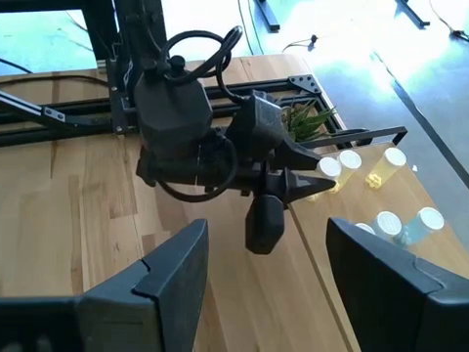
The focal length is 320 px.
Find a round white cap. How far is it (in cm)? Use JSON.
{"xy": [430, 216], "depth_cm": 33.9}
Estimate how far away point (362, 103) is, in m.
2.02
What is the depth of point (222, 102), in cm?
65.9
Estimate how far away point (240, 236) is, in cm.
52.0
